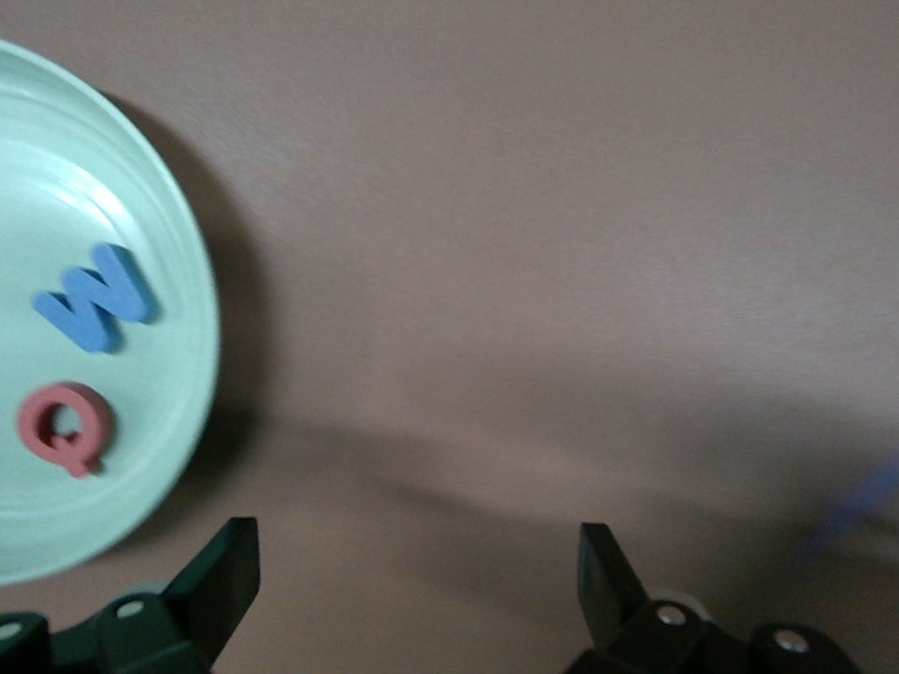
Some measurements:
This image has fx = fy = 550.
Was the camera aimed too far right to have the green plate located at <86, 183> centred? Answer: Yes
Bucketing x into two bins where bin 0 is the right half, which does the blue zigzag letter fall in, column 1 or column 0? Answer: Column 1
Does dragging the blue zigzag letter leftward take it away from the middle of the image? Answer: Yes
If the green plate located at <86, 183> were pushed to the left in the image, would it end up nearer the photo's centre? Answer: No
